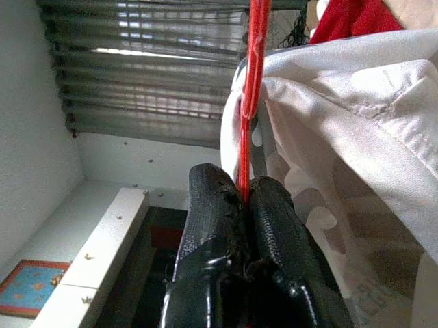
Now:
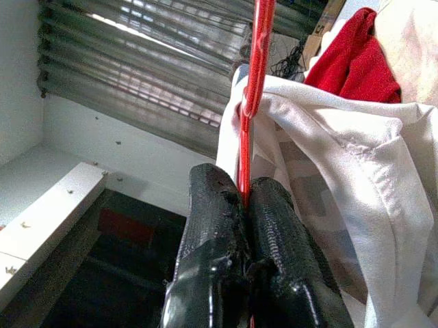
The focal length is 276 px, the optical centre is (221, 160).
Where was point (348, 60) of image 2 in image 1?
[348, 24]
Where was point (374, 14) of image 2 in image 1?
out of view
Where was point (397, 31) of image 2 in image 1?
out of view
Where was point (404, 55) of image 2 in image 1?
out of view
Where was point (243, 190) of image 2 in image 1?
on the gripper
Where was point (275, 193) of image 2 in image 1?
on the gripper
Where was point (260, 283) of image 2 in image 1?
on the gripper
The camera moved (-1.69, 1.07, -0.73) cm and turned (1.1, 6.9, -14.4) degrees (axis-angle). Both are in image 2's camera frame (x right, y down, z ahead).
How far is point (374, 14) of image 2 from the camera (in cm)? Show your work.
Match in image 1: out of view, so can't triangulate
Depth ≈ 38.4 cm
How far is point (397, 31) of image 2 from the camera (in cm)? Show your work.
Match in image 1: out of view, so can't triangulate
Depth ≈ 31.7 cm
